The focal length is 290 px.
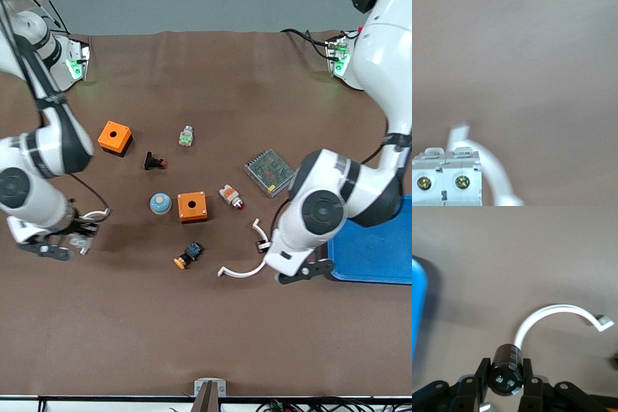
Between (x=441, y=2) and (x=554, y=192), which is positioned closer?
(x=441, y=2)

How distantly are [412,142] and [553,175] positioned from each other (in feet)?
0.451

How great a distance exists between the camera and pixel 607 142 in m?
0.292

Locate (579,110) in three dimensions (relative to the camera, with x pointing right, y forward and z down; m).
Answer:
(0.058, 0.283, 0.008)

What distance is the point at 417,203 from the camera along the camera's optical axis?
13.1 centimetres

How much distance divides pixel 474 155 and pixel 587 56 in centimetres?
16.0

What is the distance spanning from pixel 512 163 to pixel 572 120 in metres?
0.069

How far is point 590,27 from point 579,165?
127 millimetres

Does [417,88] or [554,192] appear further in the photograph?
[554,192]

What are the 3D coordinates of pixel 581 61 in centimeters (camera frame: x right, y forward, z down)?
(5.8, 27.8, -3.7)

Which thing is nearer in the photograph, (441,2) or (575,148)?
(441,2)

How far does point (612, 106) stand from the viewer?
0.946 feet

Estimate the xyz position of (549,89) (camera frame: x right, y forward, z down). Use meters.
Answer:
(0.030, 0.276, -0.012)

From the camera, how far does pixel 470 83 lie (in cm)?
26.2

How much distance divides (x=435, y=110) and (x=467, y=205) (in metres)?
0.142

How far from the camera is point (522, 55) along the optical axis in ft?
0.877

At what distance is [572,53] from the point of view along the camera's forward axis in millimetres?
275

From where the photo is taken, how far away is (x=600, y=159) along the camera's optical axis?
11.52 inches

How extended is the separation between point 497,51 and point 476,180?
0.150m

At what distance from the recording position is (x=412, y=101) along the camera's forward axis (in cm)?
25.4

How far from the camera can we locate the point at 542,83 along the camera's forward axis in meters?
0.274
